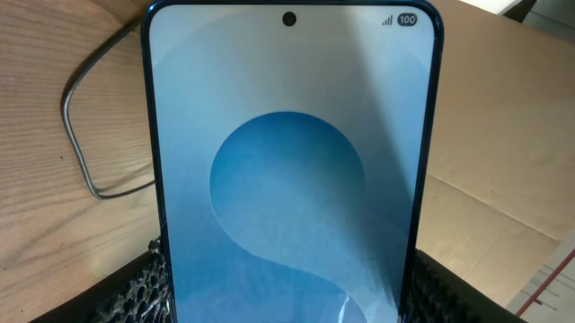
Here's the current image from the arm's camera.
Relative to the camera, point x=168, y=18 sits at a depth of 0.07m.
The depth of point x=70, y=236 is 0.31m.
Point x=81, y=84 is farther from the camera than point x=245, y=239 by 0.15m.
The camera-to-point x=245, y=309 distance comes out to 0.09m.
